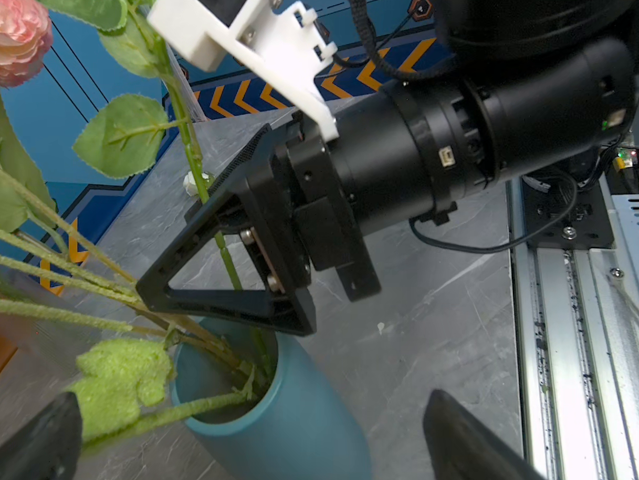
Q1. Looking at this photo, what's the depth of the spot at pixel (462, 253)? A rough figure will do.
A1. 45 cm.

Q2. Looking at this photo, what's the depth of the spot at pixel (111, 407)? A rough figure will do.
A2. 13 cm.

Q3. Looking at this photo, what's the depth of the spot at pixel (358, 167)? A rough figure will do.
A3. 15 cm.

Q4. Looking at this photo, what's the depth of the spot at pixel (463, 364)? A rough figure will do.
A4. 38 cm.

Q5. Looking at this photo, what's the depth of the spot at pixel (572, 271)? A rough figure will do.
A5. 42 cm.

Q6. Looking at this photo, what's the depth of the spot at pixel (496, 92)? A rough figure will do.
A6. 15 cm.

